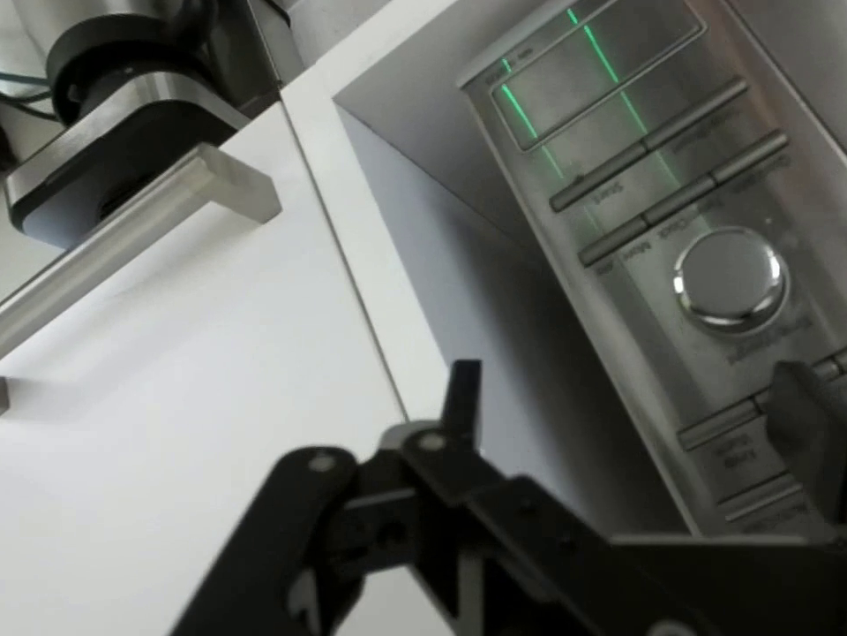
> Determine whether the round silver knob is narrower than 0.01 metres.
no
